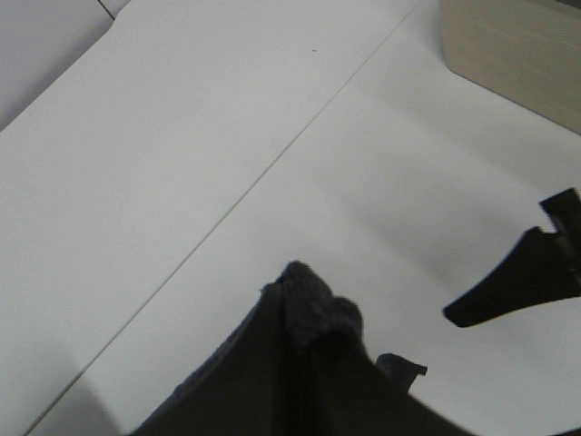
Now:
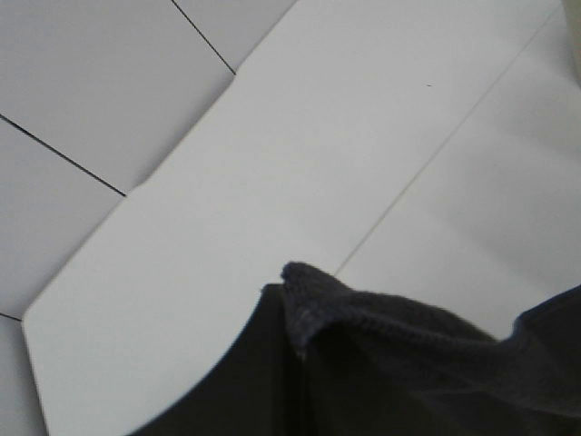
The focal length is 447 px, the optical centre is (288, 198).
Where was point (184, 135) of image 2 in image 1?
[52, 83]
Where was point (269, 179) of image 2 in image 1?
[149, 136]
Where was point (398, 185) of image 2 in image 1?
[280, 148]
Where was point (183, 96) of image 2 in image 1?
[50, 38]
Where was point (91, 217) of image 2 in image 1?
out of view
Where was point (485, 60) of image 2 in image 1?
[366, 30]
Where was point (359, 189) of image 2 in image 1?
[243, 151]
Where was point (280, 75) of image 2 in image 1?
[164, 25]
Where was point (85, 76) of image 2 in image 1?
out of view
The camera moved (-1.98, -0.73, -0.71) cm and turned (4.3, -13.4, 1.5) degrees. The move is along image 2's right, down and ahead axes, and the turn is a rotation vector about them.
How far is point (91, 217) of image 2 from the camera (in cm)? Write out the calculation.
Match in image 1: out of view, so can't triangulate
Depth ≈ 104.6 cm
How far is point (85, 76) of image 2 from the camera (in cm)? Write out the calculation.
Match in image 1: out of view, so can't triangulate
Depth ≈ 89.1 cm
